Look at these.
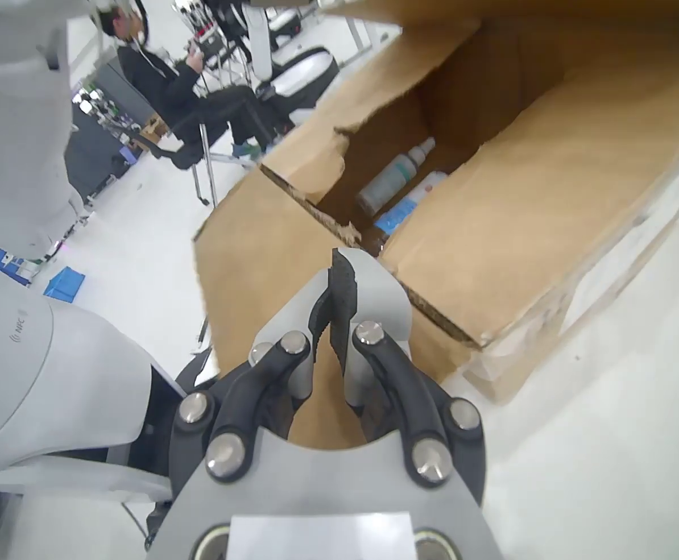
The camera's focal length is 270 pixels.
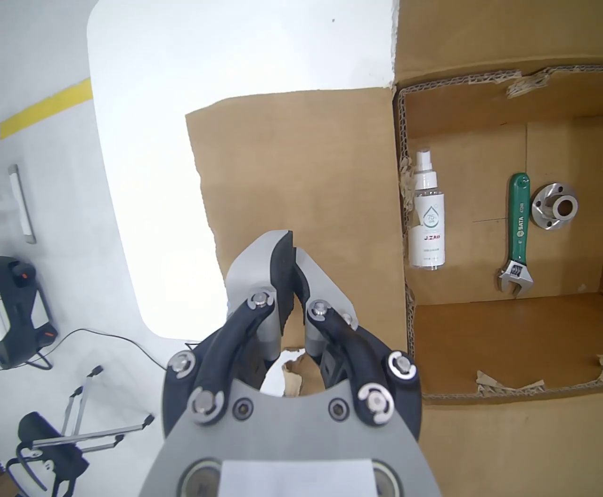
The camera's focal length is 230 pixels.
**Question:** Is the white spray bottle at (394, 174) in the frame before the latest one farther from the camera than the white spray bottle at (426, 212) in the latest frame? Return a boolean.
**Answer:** True

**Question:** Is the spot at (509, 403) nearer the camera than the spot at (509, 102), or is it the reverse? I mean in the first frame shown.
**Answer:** The spot at (509, 403)

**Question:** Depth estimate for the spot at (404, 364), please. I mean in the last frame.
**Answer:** About 7.2 cm

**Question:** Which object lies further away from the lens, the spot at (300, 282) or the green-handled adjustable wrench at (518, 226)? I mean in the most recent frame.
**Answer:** The green-handled adjustable wrench at (518, 226)

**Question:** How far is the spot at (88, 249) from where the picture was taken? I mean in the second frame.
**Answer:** About 121.3 cm

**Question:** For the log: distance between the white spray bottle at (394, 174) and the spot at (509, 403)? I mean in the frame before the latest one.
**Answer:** About 29.1 cm

